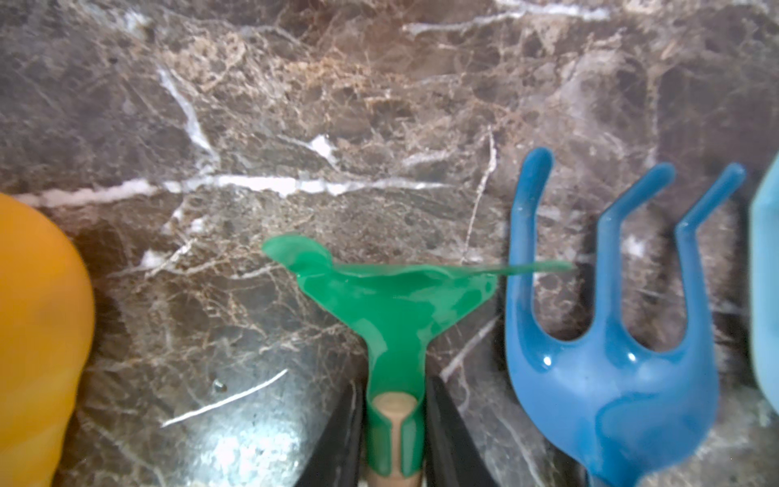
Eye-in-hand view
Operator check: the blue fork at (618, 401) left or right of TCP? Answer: From what I can see, right.
